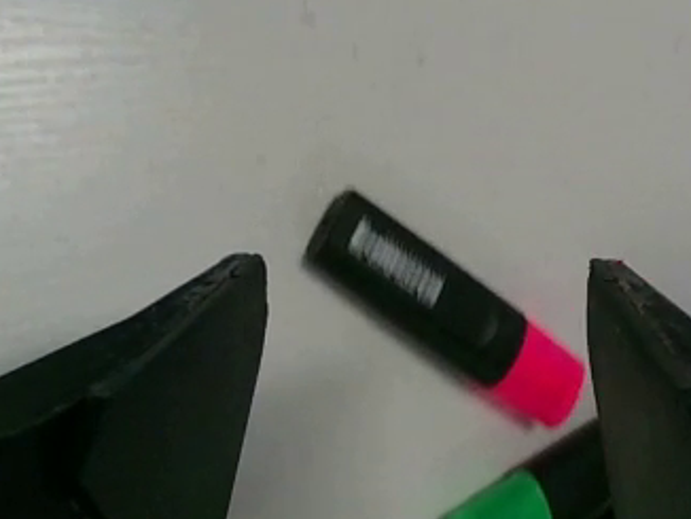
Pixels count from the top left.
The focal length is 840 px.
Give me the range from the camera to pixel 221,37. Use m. Around 0.222 m
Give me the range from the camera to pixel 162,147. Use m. Around 0.213 m
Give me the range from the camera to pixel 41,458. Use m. Around 0.078 m
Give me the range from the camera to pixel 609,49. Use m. Around 0.311 m
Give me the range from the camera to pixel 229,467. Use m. Around 0.135 m
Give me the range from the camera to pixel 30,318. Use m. Around 0.197 m
